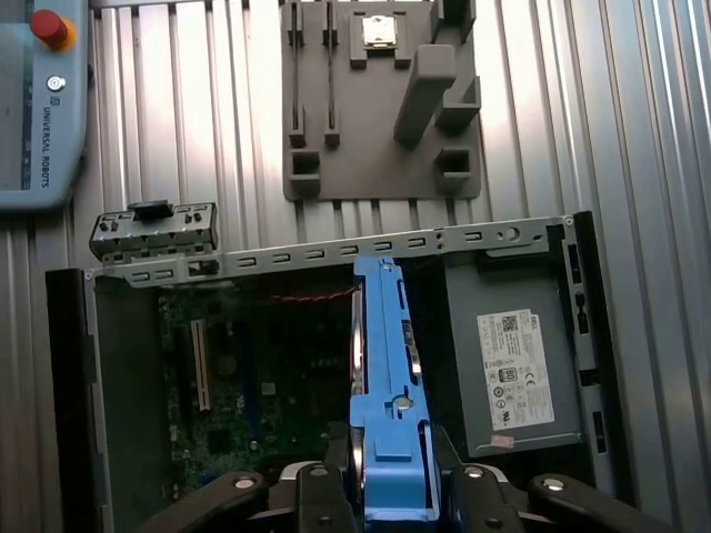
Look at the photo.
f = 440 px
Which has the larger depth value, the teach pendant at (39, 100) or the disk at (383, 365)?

The teach pendant

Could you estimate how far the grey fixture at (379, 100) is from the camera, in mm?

466 mm

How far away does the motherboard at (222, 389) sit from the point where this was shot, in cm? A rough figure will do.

43 cm

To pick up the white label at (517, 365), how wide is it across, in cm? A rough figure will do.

4 cm

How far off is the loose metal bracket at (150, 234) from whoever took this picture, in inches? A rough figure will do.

13 in

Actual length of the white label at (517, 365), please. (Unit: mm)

79 mm

